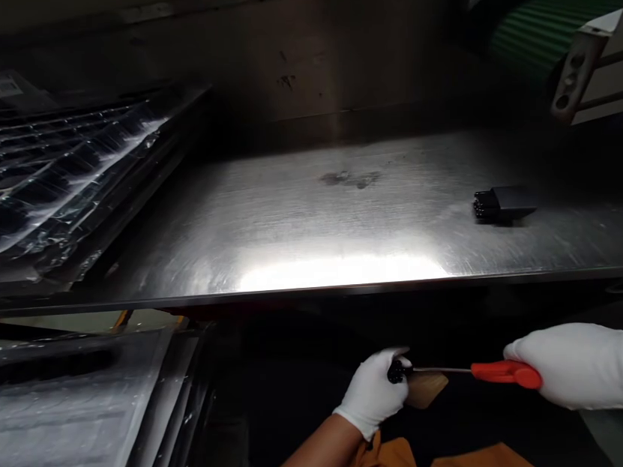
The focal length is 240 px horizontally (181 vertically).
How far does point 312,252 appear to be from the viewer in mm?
278

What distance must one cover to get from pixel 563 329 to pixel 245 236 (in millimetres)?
372

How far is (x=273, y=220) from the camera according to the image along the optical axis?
0.339 meters

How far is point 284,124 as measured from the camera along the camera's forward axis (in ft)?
1.802

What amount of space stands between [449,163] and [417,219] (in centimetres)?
15.9

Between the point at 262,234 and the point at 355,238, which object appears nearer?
the point at 355,238

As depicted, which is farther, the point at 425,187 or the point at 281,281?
the point at 425,187

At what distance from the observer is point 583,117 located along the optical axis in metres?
0.197

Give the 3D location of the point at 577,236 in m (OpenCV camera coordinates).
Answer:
(0.273, 0.002, 0.207)

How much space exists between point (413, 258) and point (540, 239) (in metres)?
0.134

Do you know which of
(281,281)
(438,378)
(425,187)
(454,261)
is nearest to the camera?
(454,261)

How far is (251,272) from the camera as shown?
277 millimetres

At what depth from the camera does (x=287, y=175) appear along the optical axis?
0.421 m

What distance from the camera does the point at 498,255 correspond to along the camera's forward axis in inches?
8.38

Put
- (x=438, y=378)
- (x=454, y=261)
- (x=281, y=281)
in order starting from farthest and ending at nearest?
(x=438, y=378) → (x=281, y=281) → (x=454, y=261)

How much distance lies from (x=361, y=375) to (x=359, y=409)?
52 mm

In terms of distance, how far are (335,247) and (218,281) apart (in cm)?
14.0

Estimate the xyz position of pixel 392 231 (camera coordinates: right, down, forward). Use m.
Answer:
(0.095, -0.004, 0.270)

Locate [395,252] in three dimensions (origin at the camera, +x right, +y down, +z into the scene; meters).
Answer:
(0.092, 0.027, 0.247)

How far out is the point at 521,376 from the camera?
17.4 centimetres

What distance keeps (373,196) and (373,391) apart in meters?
0.347

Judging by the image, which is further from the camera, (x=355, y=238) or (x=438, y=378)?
(x=438, y=378)

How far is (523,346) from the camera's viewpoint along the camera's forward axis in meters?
0.194
